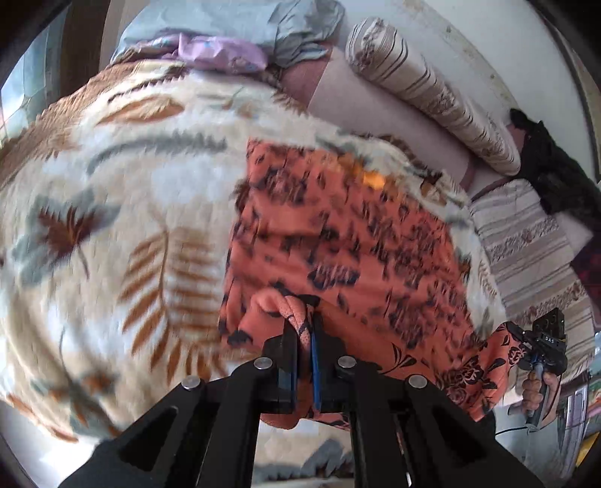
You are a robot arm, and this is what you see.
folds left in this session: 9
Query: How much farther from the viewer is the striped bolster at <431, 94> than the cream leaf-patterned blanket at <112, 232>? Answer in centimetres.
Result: 23.6
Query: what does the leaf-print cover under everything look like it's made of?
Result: Soft, plush fabric
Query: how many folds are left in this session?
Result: There are 9 folds left.
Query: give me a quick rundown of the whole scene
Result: A cream blanket with a leaf print is spread out, with a coral floral cloth lying on top of it. A patterned bolster and a striped textile are on the right, and grey-blue and purple fabrics are bunched at the top. A hand on the right holds a second black device near the coral cloth.
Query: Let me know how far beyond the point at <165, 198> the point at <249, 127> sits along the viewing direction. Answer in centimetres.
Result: 13.0
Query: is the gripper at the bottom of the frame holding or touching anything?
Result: Yes, its jaws are at a bunched-up edge of the coral floral cloth.
